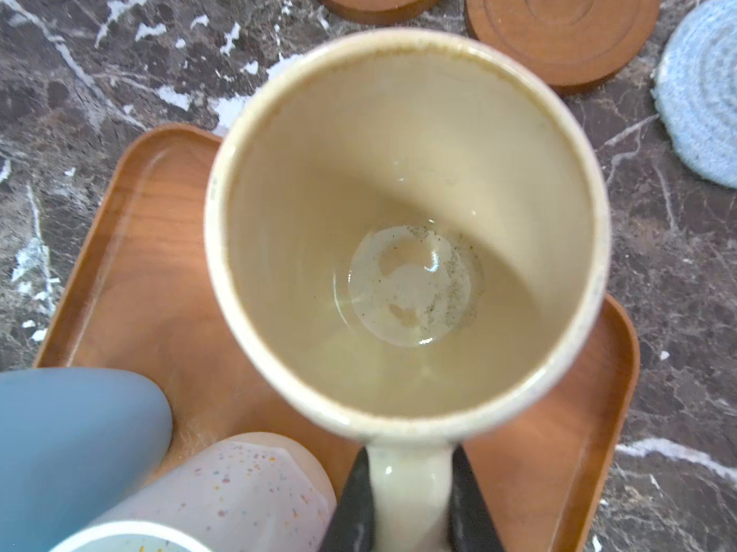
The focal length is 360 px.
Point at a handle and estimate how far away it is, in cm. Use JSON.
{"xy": [411, 471], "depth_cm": 7.4}
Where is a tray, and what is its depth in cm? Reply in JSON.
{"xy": [136, 317], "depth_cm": 21.2}
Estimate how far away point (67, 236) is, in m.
0.223
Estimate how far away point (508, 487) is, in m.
0.190
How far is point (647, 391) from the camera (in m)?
0.194
